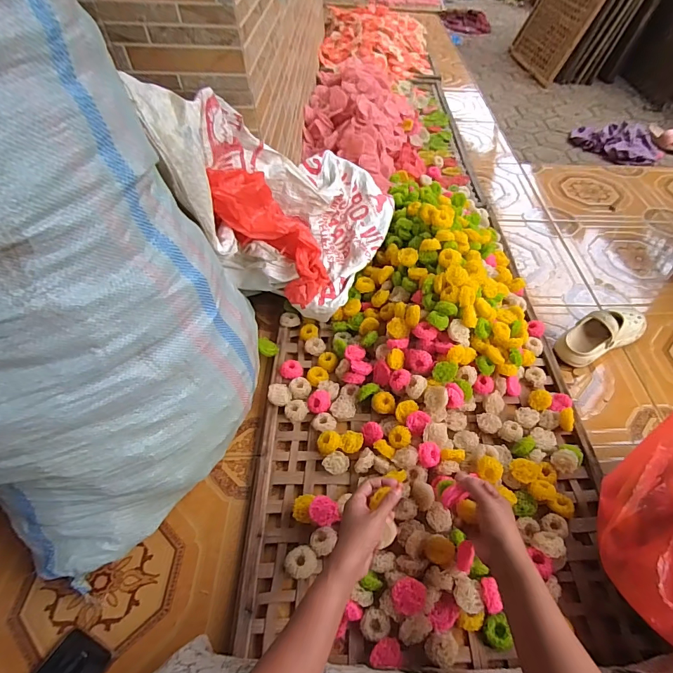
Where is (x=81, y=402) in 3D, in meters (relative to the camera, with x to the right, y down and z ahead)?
(-0.277, 0.079, 0.479)

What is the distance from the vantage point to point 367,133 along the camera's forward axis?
138.5cm

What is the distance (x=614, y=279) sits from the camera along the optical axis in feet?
3.431

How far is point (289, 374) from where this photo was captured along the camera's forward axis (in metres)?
0.828

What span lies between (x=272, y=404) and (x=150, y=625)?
37.9 centimetres

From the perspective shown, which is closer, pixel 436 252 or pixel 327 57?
pixel 436 252

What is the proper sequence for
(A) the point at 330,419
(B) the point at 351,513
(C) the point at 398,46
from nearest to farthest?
(B) the point at 351,513, (A) the point at 330,419, (C) the point at 398,46

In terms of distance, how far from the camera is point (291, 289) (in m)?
0.882

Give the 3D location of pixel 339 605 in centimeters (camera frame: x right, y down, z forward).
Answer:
(0.5, 30.3, 41.8)

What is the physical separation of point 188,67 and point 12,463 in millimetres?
684

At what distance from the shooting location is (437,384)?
28.69 inches

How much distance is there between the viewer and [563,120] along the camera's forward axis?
2128 mm

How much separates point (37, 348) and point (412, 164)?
1320 millimetres

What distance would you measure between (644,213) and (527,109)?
1.297 meters

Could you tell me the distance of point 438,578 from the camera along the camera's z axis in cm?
51.0

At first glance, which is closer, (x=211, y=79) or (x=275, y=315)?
(x=211, y=79)

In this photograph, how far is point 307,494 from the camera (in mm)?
636

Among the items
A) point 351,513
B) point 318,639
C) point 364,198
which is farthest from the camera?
point 364,198

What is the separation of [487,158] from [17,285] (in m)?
1.637

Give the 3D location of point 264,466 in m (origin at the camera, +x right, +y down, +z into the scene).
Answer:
(-0.119, 0.228, 0.689)

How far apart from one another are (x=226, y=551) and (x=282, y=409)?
261mm

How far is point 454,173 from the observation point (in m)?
1.486

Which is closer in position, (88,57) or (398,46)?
(88,57)
